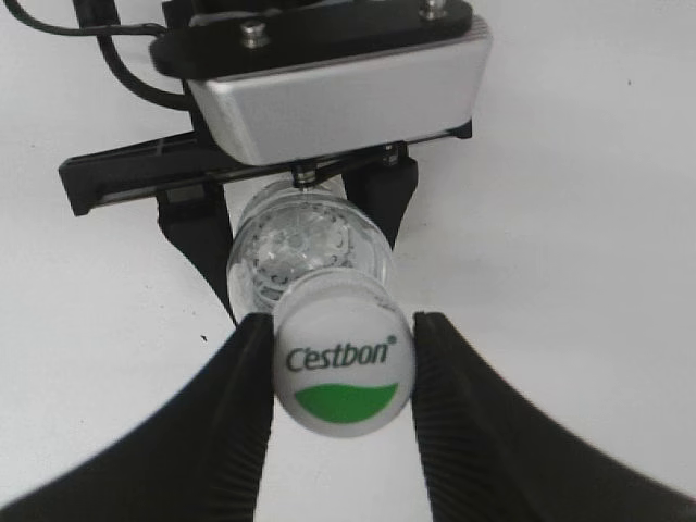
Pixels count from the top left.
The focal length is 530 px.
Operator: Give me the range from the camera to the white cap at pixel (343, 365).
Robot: I'd estimate 4.3 inches.
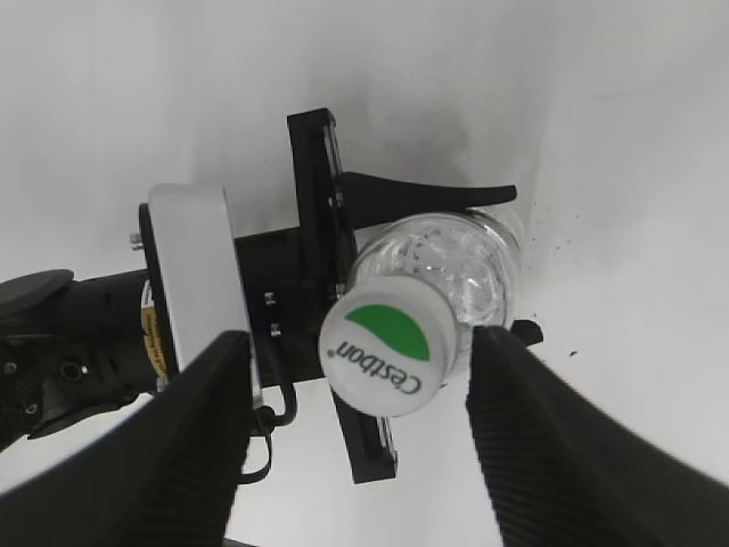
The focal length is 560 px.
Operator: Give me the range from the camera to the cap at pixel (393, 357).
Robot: I'd estimate 4.8 inches.
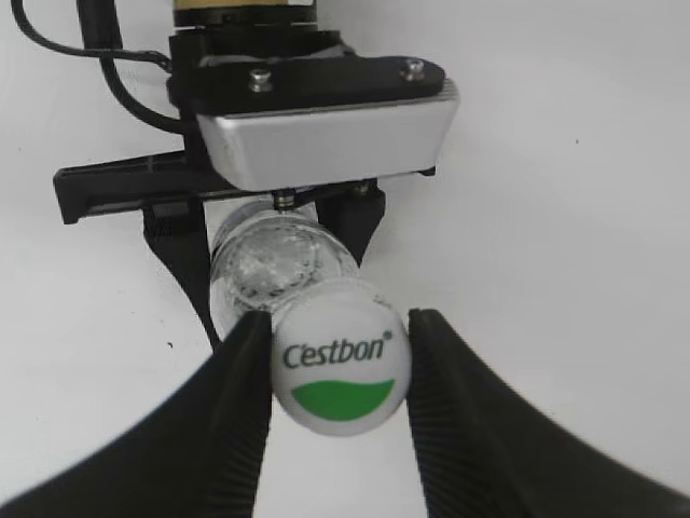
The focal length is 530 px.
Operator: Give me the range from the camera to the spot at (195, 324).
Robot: I'd estimate 11.9 inches.
